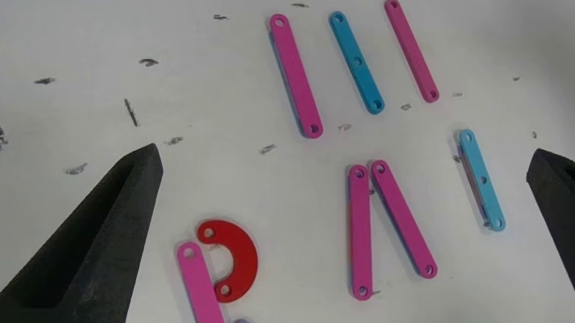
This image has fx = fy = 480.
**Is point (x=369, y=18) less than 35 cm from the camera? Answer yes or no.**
No

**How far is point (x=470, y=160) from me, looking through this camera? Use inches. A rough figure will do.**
21 in

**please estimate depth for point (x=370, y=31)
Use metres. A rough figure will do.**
0.53 m

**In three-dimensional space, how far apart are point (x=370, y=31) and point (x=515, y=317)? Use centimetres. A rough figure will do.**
35 cm

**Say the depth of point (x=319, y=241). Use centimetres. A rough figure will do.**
45 cm

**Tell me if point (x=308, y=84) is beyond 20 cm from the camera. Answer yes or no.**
Yes

